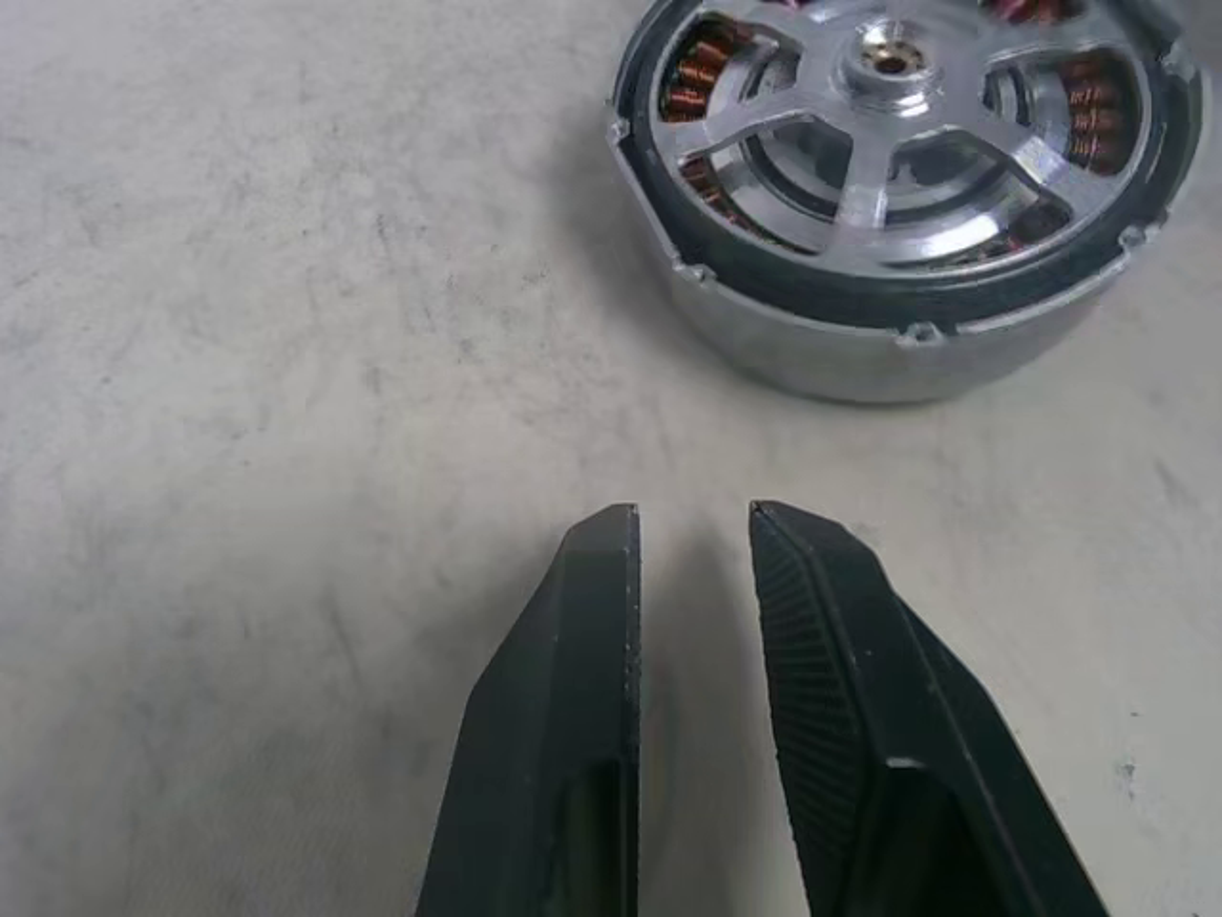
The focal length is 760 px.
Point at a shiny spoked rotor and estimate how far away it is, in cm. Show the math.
Position in the image: (890, 115)
Endpoints: (638, 202), (1173, 202)
Size in pixels = 1173 - 638 = 535 px
Actual size ≈ 7.1 cm
Distance from the camera = focal length × actual size / size in pixels = 760 × 7.1 / 535 = 10.1 cm
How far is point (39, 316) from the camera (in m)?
0.12
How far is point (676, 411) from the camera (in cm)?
11.5
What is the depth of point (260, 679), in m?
0.09
